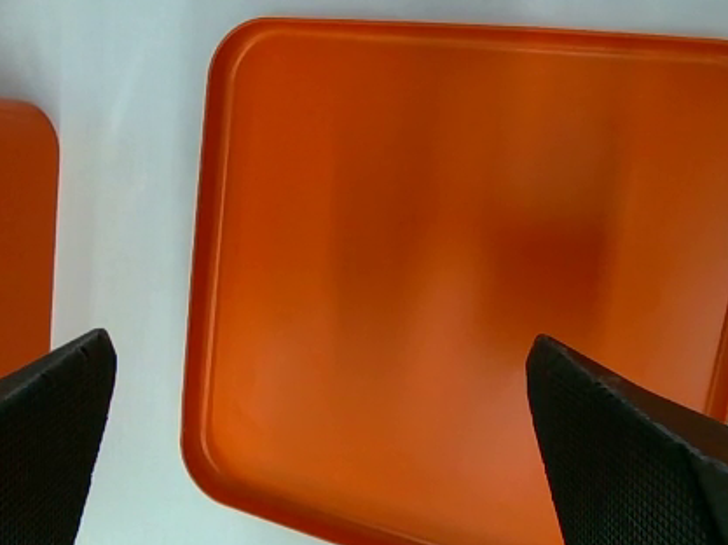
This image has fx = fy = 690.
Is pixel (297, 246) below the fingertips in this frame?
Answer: no
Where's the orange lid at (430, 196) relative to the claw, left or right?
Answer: right
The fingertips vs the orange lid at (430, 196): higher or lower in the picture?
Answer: lower
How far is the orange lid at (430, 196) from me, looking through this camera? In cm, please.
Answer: around 23.3 centimeters
